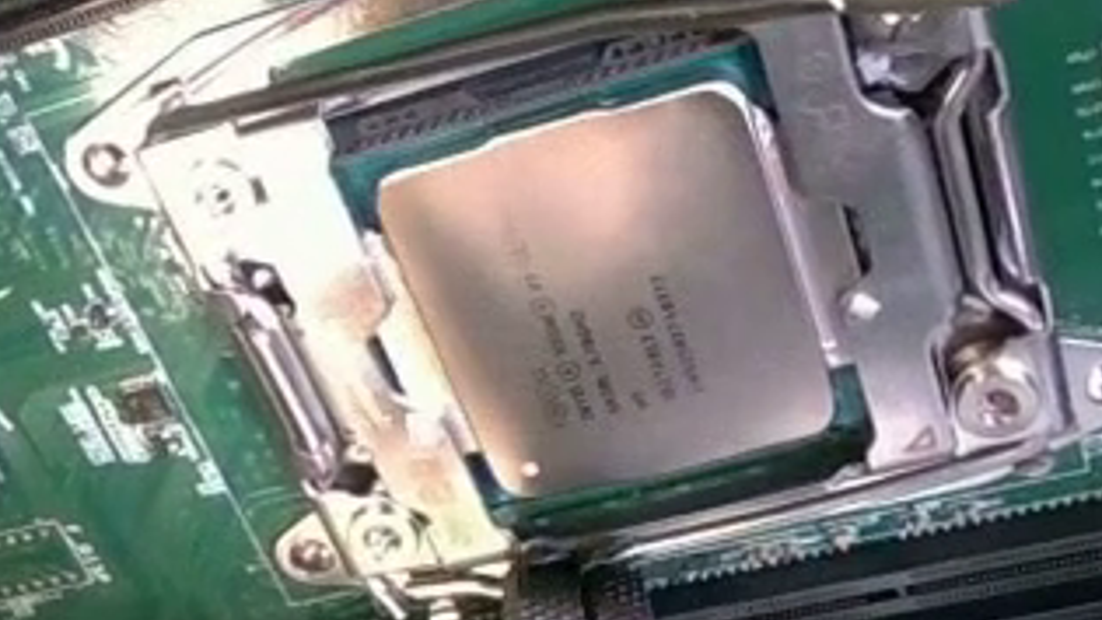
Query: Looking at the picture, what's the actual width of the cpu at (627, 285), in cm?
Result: roughly 3.8cm
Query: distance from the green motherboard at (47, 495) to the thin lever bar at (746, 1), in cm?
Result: roughly 10.6cm
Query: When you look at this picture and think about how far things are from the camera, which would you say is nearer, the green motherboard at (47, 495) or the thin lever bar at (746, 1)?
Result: the thin lever bar
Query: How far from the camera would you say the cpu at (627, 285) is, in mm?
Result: roughly 139mm
